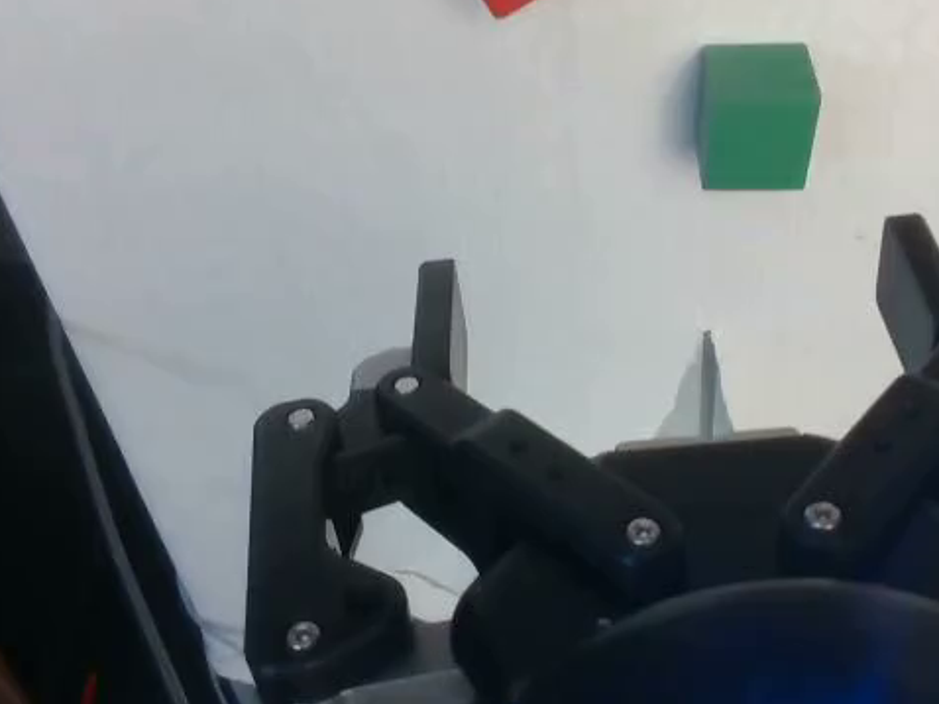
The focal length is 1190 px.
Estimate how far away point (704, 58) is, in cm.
56.8
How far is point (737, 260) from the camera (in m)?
0.662
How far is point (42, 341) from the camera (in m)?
1.516
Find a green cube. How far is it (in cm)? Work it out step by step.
Pixel: (759, 89)
Opposite edges: (759, 46), (759, 189)
Apparent size = 189 - 46 = 143 px
Actual size ~ 6.7 cm
Distance from the camera = focal length * actual size / apparent size = 1190 * 6.7 / 143 = 55.8 cm
